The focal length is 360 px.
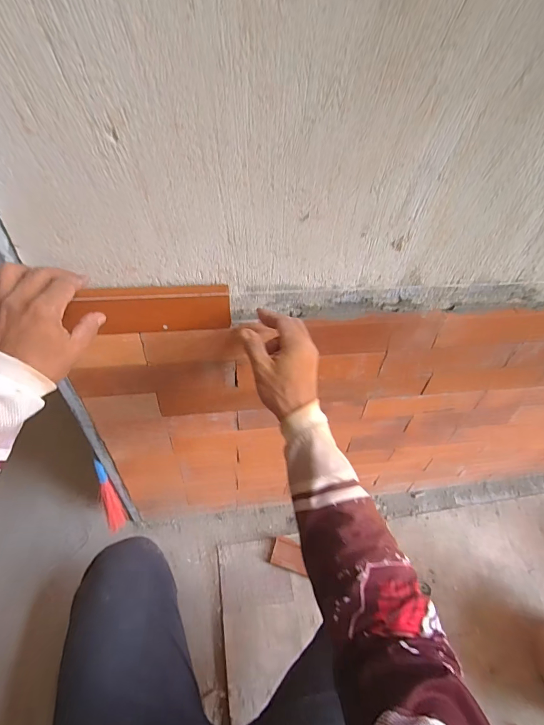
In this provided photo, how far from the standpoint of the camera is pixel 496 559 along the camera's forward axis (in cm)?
88.4

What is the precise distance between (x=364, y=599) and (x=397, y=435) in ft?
1.557

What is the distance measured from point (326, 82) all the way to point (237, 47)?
0.082 metres

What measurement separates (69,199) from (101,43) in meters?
0.137

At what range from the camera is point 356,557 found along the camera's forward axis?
34.9cm

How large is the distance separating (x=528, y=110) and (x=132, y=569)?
2.615 ft

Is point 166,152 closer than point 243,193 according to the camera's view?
Yes

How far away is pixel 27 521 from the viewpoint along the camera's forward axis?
857 millimetres

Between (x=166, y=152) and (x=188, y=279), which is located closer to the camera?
(x=166, y=152)

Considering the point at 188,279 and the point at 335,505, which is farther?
the point at 188,279

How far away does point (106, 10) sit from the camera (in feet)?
0.898

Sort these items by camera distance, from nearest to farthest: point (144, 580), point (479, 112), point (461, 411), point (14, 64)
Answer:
point (14, 64), point (479, 112), point (144, 580), point (461, 411)

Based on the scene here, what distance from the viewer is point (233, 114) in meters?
0.334

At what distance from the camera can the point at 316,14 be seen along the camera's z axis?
29.1cm

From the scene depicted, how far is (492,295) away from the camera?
0.540 metres

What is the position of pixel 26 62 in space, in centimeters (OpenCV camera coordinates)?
(-19.4, -23.7, 28.8)

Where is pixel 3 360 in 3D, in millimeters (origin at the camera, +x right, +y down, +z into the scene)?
(-234, -2, 318)

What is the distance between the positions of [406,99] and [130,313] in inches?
14.56

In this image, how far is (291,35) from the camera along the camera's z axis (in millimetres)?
299

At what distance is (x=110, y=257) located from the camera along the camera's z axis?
41.9 centimetres

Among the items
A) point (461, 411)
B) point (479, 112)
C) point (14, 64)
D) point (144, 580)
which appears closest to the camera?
point (14, 64)

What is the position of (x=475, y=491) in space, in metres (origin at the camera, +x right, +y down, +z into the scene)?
(0.563, 0.357, 1.008)
